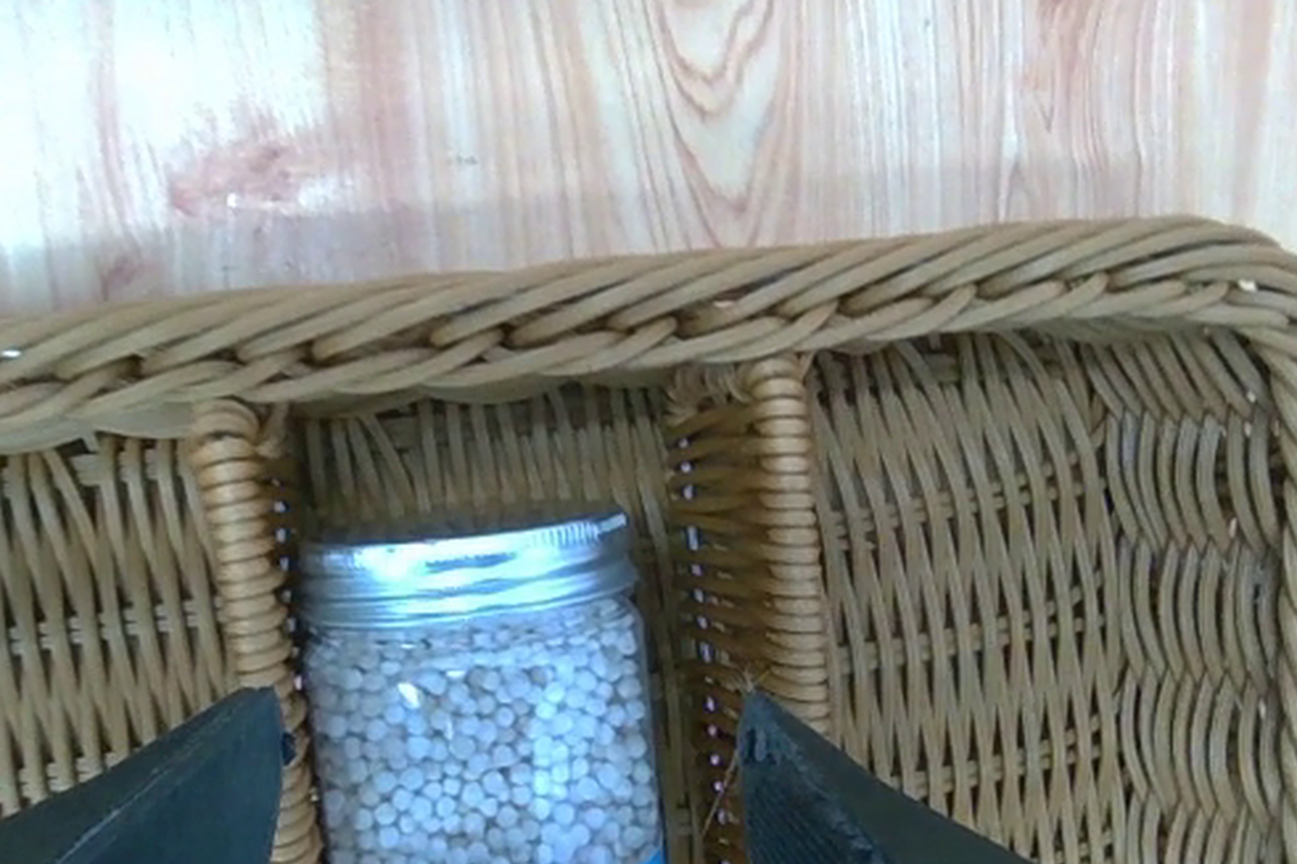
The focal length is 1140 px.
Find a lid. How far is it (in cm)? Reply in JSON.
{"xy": [418, 574], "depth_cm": 17.4}
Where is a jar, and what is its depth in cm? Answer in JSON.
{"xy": [474, 627], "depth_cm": 17.6}
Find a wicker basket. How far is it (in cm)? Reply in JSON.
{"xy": [986, 463], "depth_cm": 24.3}
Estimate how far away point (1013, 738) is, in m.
0.25
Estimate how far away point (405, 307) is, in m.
0.17
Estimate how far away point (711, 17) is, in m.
0.23
